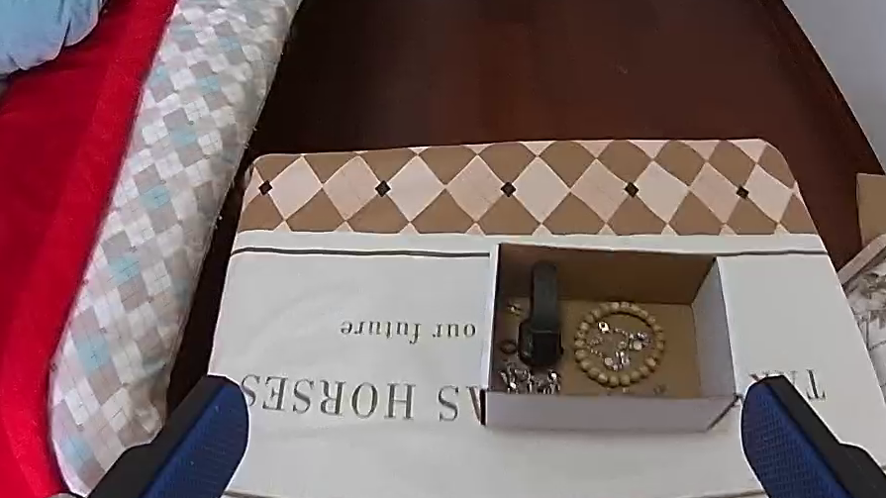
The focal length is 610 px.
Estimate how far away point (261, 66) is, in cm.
75.1
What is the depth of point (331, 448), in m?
0.415
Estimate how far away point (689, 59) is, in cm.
146.7
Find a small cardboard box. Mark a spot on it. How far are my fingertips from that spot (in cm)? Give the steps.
Where the fingertips would meet: pixel (490, 360), depth ~ 13.1 cm
Small cardboard box: pixel (687, 319), depth ~ 49.2 cm
Ahead = object depth - fingertip depth = 49.2 - 13.1 = 36.1 cm
Right of the fingertips ~ 16.7 cm
Down from the fingertips ~ 6.5 cm
Total distance = sqrt(ahead**2 + right**2 + down**2) = sqrt(36.1**2 + 16.7**2 + 6.5**2) = 40.3 cm
